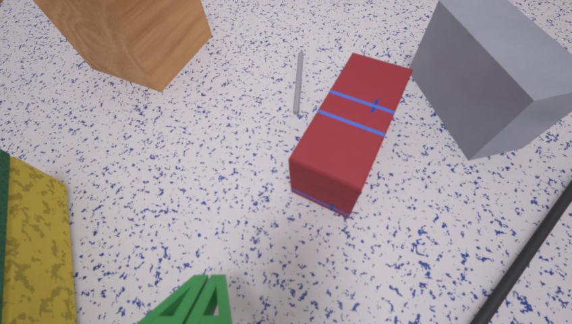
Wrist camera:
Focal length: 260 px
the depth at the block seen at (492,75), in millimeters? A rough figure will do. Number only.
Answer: 111
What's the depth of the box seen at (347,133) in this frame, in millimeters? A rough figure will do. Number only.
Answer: 106
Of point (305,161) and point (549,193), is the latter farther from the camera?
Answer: Yes.
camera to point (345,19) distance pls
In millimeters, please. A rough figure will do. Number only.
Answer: 199
